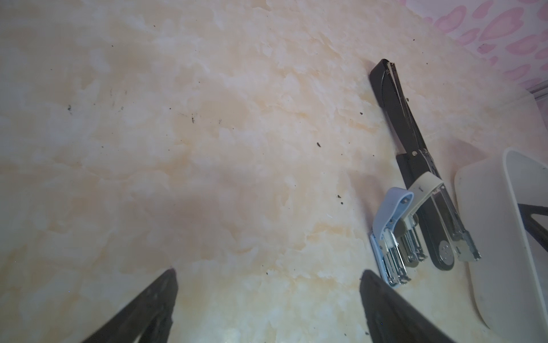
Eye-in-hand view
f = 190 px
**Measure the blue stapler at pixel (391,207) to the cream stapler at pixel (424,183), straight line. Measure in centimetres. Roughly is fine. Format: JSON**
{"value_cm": 4}

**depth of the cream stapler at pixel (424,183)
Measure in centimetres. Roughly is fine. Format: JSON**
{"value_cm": 19}

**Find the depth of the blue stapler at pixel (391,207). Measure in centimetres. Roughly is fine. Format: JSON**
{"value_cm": 19}

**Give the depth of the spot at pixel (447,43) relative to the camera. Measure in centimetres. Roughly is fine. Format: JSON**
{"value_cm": 46}

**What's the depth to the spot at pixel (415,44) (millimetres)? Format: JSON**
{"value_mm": 399}

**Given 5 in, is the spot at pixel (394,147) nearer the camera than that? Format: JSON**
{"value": false}

